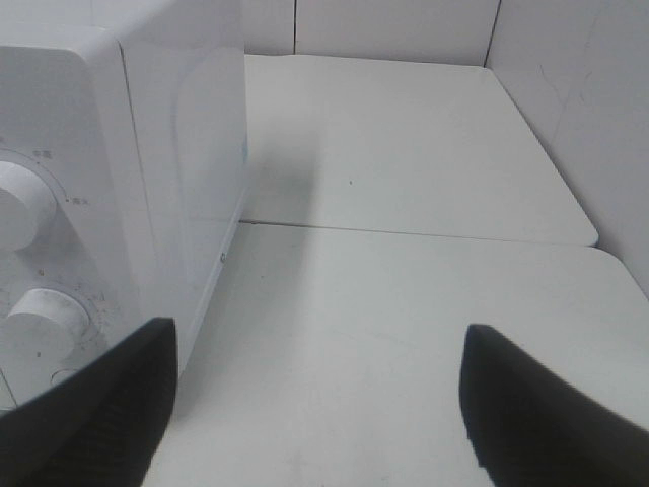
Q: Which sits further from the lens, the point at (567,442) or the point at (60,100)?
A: The point at (60,100)
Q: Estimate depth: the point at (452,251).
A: ~50.8 cm
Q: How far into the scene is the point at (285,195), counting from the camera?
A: ~56.7 cm
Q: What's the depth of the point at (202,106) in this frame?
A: ~35.2 cm
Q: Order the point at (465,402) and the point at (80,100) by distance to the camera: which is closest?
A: The point at (465,402)
